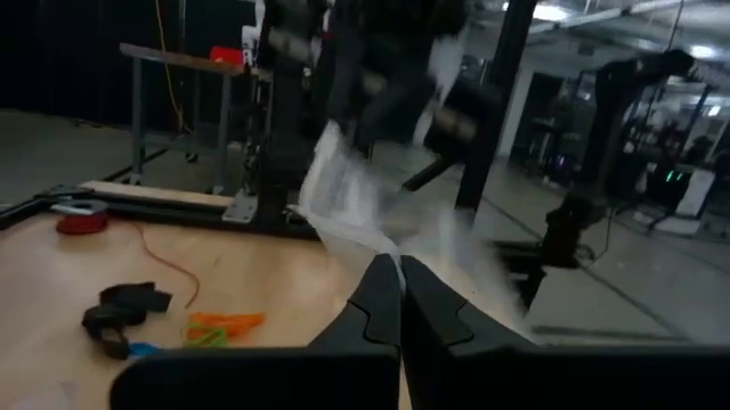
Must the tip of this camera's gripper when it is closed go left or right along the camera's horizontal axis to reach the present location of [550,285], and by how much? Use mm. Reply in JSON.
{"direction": "right", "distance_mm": 1145}

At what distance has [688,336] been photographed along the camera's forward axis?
6.567ft

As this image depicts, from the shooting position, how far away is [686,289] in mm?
2627

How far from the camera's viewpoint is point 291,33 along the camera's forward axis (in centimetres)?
26.9

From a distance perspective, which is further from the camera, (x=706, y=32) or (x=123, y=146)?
(x=706, y=32)

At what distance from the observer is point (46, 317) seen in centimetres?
37.7

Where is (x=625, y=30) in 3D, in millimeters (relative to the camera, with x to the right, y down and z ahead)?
(2982, -2059, 4216)

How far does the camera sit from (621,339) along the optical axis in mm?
1847

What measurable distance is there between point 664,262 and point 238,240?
3.742 m

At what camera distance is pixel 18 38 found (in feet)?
11.234

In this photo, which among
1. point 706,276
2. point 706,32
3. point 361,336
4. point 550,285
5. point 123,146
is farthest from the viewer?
point 706,32

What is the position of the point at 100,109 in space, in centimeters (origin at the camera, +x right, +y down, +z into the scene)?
(-270.8, -100.2, 371.5)

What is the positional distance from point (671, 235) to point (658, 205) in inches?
13.07

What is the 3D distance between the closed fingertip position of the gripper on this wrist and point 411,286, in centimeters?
2.5

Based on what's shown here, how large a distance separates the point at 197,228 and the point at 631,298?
2.649 meters

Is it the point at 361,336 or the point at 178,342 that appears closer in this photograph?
the point at 361,336

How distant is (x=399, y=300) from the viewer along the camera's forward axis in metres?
0.077

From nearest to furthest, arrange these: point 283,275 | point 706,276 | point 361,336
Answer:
point 361,336 < point 283,275 < point 706,276

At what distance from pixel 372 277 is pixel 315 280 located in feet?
1.561

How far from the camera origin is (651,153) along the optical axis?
3626mm

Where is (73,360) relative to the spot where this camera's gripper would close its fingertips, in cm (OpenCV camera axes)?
(-27.8, 12.0, 22.4)

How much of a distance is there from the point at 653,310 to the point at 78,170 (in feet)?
13.291

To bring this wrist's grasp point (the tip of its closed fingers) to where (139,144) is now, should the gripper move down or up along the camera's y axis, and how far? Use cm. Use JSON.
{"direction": "up", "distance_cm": 48.6}

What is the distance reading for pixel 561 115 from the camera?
4.484 m

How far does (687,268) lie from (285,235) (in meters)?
3.789

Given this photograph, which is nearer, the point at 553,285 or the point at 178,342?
the point at 178,342

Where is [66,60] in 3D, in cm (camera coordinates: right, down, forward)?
(-291.5, -143.1, 354.3)
